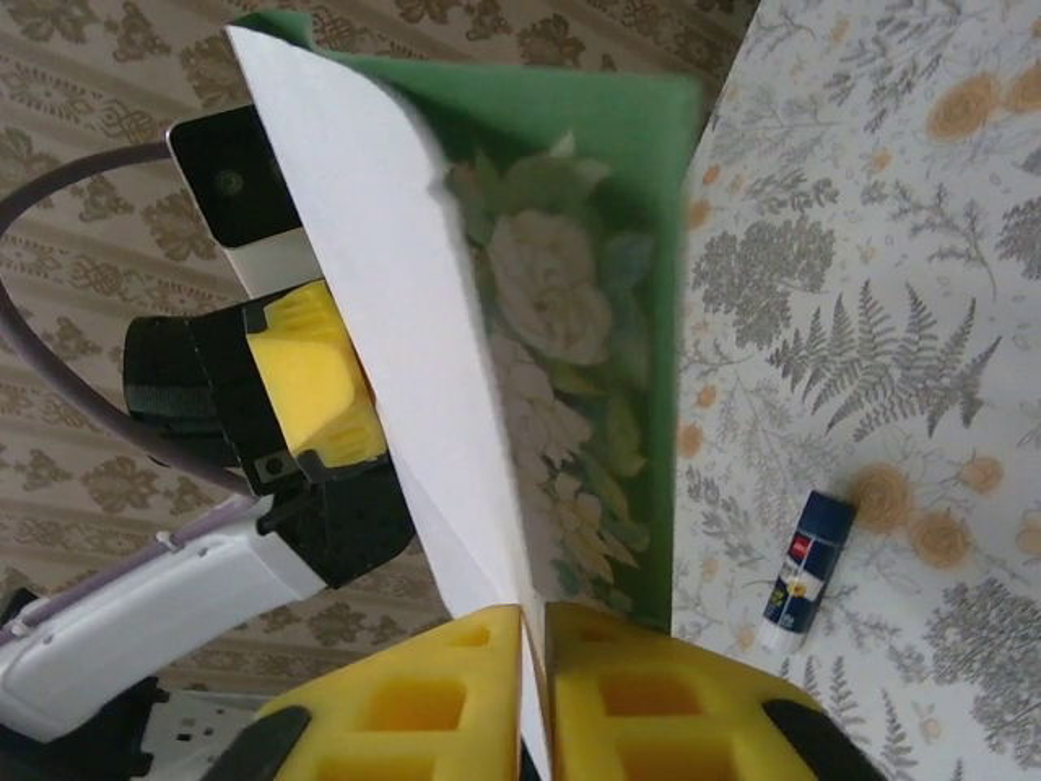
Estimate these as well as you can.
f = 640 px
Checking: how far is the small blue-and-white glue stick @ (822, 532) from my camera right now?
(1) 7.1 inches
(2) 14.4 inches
(2)

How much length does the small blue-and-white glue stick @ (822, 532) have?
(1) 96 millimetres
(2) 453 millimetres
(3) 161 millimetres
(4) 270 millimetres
(1)

